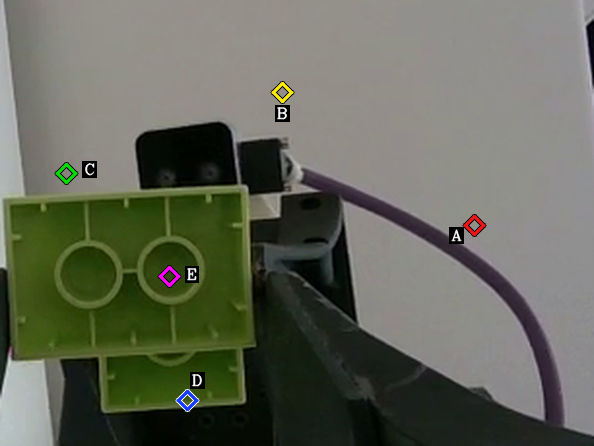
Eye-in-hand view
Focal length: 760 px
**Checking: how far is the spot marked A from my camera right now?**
0.750 m

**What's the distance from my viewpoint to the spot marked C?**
0.731 m

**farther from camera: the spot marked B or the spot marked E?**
the spot marked B

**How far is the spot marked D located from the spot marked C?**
0.616 m

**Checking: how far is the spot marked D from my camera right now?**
0.157 m

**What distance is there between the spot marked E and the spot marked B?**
0.606 m

